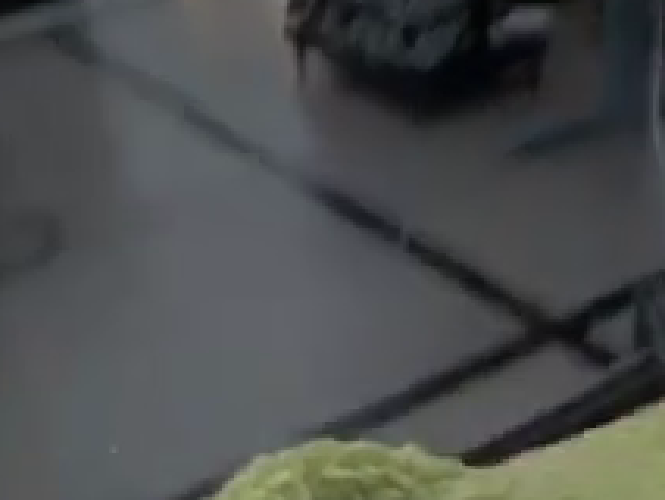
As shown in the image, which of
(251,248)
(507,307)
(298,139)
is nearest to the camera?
(507,307)

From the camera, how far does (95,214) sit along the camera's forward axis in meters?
2.956

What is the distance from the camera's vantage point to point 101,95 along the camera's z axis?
3786mm

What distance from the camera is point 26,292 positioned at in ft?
8.588

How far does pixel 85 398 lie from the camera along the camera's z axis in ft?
7.194

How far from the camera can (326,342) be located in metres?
2.280

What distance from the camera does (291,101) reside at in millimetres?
3512

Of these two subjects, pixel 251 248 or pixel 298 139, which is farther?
pixel 298 139

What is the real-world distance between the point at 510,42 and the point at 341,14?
57.3 cm

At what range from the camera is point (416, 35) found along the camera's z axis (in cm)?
329.7

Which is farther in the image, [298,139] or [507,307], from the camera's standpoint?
[298,139]

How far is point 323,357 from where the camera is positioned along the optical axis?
2233 mm

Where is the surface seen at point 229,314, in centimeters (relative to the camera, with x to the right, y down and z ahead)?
(-25.1, 15.7, 242.7)

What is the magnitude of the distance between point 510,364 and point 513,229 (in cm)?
57.4

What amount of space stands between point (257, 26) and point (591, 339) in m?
2.433

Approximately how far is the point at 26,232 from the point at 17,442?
96.1 cm

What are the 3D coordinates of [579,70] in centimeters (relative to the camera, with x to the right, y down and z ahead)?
(80.4, -57.9, 348.9)

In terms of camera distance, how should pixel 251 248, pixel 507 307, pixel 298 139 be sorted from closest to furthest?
pixel 507 307, pixel 251 248, pixel 298 139

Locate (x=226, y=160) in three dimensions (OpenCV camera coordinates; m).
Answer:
(-0.334, -0.268, 3.173)

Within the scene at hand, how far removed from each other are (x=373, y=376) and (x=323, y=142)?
4.000ft

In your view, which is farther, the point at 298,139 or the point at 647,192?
the point at 298,139

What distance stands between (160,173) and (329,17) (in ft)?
2.934

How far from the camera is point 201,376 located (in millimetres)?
2219
